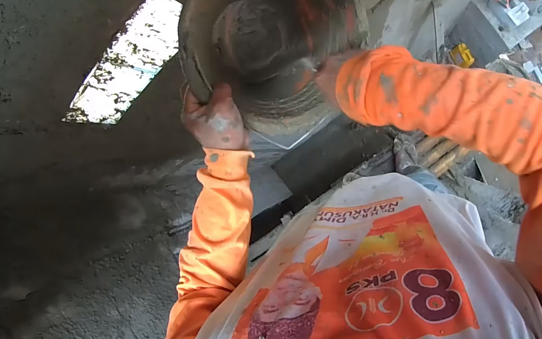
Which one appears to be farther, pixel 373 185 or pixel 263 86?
pixel 263 86

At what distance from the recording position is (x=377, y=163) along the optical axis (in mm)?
1213

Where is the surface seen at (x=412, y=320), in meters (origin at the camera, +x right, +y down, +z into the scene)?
(0.085, 0.093, 0.146)

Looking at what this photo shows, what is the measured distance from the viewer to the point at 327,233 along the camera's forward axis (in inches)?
12.82

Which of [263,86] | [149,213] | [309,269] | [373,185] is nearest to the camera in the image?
[309,269]

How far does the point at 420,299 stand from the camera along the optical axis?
159 mm

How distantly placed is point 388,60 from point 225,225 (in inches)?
10.29

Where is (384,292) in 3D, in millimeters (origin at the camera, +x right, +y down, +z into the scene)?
(77, 86, 179)

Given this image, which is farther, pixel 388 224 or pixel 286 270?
pixel 388 224

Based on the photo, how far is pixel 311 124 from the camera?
1.300 ft

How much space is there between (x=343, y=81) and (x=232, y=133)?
5.35 inches

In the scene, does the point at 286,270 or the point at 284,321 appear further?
the point at 286,270

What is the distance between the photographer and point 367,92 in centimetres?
25.2

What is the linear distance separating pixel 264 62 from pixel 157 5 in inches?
9.84

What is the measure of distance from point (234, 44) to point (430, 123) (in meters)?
0.369

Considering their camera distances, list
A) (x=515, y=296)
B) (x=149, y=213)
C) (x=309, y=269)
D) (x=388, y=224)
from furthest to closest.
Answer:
(x=149, y=213), (x=388, y=224), (x=309, y=269), (x=515, y=296)

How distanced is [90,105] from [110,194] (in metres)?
0.584

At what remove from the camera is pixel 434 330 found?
0.134 meters

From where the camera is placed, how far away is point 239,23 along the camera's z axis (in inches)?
17.97

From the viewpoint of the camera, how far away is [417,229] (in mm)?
273

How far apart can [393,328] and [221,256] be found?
0.821ft

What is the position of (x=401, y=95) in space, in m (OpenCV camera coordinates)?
(0.111, -0.065, 0.228)

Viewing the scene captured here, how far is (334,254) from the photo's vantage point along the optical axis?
0.277m
